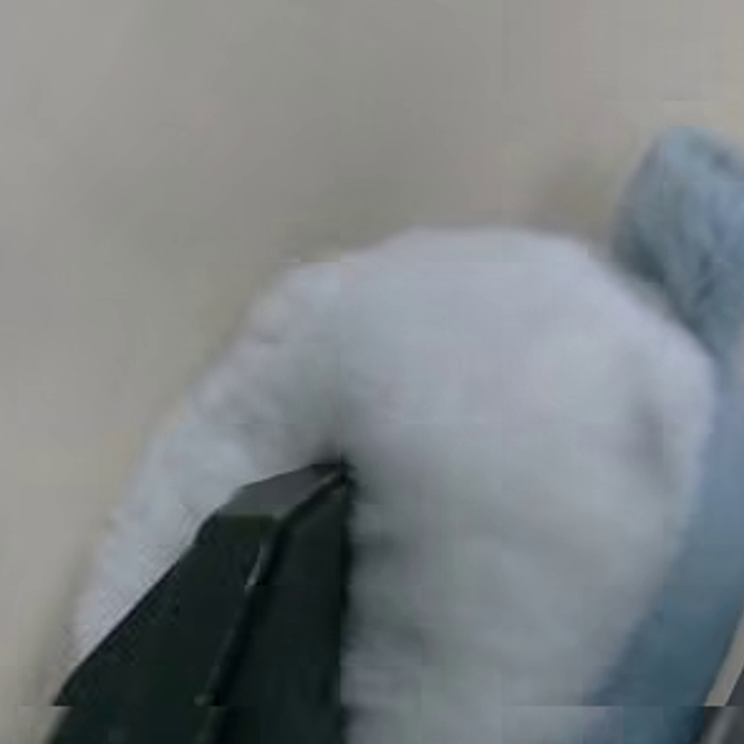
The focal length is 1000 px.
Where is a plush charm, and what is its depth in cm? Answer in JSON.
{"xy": [528, 394], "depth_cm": 9.2}
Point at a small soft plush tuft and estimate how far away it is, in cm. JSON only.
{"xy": [699, 213], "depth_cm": 10.7}
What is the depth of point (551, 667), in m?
0.091
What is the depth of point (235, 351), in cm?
11.3
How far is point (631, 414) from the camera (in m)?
0.094
